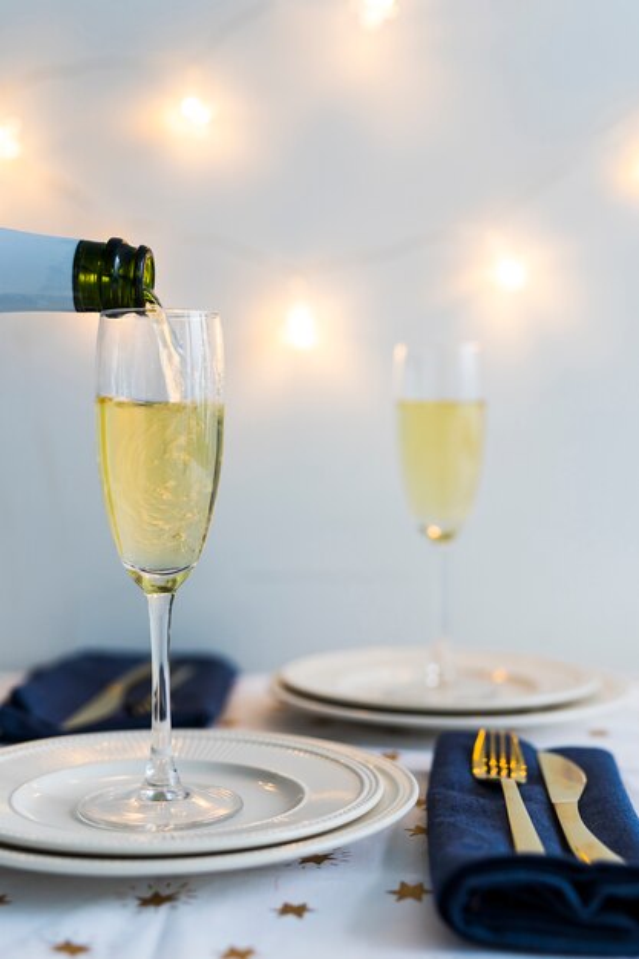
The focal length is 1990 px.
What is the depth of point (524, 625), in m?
1.443
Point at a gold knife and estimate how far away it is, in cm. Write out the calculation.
Pixel: (569, 808)
Edge pixels: (549, 752), (596, 861)
Apparent size = sqrt((596 - 549)^2 + (861 - 752)^2) = 119 px
True size: about 5.6 cm
Distance from the camera = focal length * true size / apparent size = 1990 * 5.6 / 119 = 93.6 cm
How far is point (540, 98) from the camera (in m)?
1.394
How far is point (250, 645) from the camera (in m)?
1.452
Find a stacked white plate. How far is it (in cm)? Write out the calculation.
Pixel: (445, 705)
Edge pixels: (273, 684), (625, 696)
Apparent size = sqrt((625 - 273)^2 + (696 - 684)^2) = 352 px
True size: about 21.6 cm
Distance from the camera = focal length * true size / apparent size = 1990 * 21.6 / 352 = 122.1 cm
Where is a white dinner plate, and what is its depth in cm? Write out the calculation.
Pixel: (468, 720)
Edge pixels: (281, 702), (627, 696)
Apparent size = sqrt((627 - 281)^2 + (702 - 696)^2) = 346 px
True size: about 20.1 cm
Distance from the camera = focal length * true size / apparent size = 1990 * 20.1 / 346 = 115.6 cm
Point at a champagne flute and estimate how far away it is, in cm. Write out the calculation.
Pixel: (160, 521)
Edge pixels: (160, 310), (160, 829)
Apparent size = 829 - 310 = 519 px
True size: about 24.3 cm
Distance from the camera = focal length * true size / apparent size = 1990 * 24.3 / 519 = 93.2 cm
